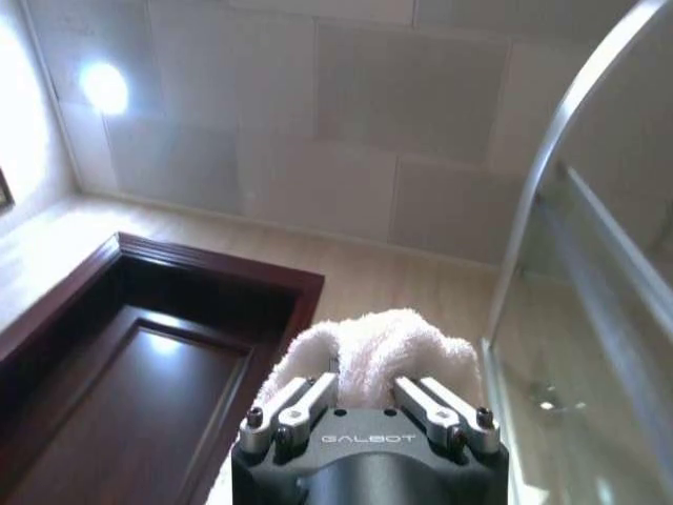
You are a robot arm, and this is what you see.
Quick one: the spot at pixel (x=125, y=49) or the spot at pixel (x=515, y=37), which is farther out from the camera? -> spot at pixel (x=125, y=49)
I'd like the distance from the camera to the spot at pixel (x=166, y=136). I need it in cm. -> 86.0
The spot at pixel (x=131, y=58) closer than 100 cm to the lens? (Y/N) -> Y
